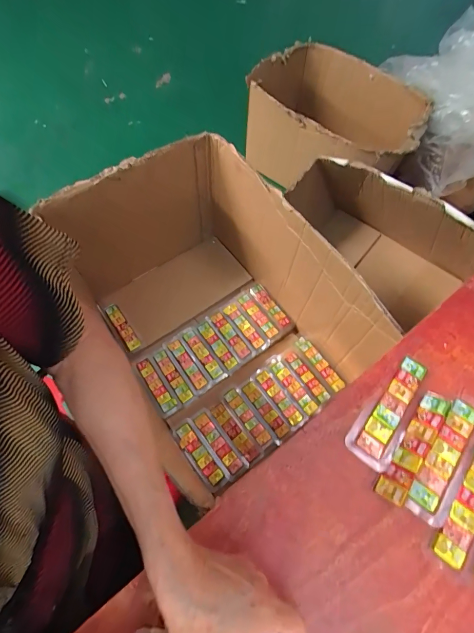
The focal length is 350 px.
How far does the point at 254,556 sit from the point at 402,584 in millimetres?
133

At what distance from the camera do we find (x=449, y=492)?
0.337 m

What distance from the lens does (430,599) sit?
30.4 centimetres

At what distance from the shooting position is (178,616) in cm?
22.6

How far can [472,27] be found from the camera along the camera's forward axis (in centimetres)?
120.7

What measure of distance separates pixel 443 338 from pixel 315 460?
0.213 metres

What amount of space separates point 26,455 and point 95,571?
0.269m

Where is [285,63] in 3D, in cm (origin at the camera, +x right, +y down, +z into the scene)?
(17.3, -89.2, 123.5)

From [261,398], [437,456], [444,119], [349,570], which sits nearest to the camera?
[349,570]

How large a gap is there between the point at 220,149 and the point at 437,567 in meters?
0.674

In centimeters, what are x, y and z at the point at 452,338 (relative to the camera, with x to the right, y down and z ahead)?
(25.5, 2.6, 41.4)

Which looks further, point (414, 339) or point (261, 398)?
point (261, 398)

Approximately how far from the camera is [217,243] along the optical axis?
35.62 inches

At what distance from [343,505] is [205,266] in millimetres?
714

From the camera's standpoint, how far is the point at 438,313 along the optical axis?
42.5 cm

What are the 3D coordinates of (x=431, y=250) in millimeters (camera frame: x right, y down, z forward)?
(548, -186, 985)

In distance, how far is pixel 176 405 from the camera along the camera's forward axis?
0.708m

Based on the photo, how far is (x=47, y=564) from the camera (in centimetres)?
33.2

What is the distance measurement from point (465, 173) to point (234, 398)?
1086 millimetres

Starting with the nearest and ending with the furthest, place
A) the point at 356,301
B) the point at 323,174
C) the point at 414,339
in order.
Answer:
the point at 414,339, the point at 356,301, the point at 323,174

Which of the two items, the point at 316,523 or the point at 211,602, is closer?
the point at 211,602

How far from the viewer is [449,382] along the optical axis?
391mm

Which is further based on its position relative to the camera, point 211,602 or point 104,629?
point 104,629
